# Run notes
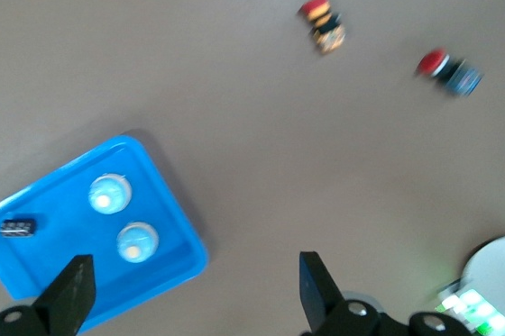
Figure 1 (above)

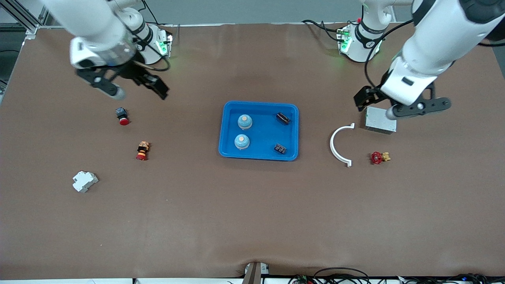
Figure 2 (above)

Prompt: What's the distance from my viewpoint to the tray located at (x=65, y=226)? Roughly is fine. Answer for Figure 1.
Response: 0.59 m

